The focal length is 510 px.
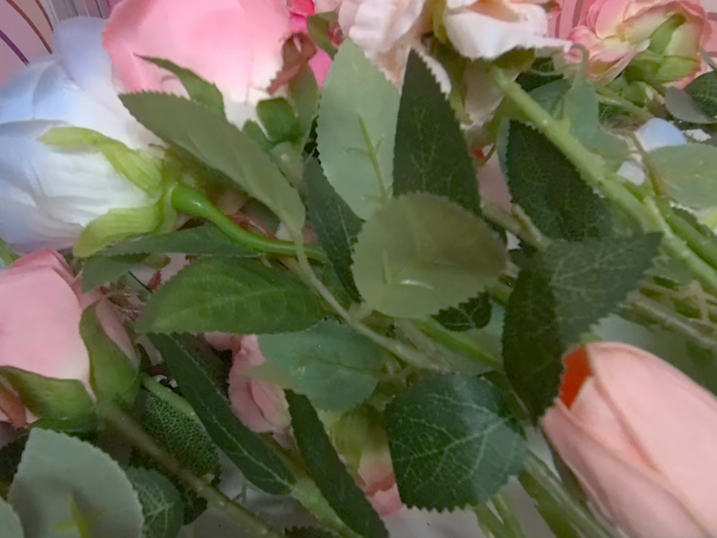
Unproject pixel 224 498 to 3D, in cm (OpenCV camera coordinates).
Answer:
(-3.9, 6.2, 13.7)

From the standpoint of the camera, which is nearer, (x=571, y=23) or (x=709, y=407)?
(x=709, y=407)

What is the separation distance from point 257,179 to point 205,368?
0.058m

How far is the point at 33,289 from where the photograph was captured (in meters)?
0.150

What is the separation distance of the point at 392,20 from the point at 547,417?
11.9 centimetres

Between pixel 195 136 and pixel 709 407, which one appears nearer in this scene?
pixel 709 407

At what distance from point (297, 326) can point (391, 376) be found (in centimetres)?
3.1

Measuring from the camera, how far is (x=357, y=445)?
146 mm

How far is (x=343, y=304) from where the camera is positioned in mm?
138

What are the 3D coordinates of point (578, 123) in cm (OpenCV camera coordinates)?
(7.4, -4.6, 19.2)

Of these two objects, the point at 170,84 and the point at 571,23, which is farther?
the point at 571,23

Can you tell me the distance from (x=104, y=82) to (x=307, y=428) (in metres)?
0.111

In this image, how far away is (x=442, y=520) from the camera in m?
0.170

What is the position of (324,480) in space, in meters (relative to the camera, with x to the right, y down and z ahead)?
(-0.009, 0.051, 0.126)

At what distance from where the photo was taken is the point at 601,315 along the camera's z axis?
11.5 cm

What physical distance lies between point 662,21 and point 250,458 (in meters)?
0.311

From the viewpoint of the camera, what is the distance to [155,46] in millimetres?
141

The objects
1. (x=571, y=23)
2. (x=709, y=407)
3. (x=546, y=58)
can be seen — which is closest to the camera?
(x=709, y=407)

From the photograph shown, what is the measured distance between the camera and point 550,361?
11.7 centimetres

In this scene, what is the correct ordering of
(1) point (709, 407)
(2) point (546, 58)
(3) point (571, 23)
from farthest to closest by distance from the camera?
(3) point (571, 23)
(2) point (546, 58)
(1) point (709, 407)

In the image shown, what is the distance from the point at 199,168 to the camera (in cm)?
14.6

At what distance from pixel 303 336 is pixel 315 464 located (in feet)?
0.114

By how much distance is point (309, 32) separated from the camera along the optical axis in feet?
0.557
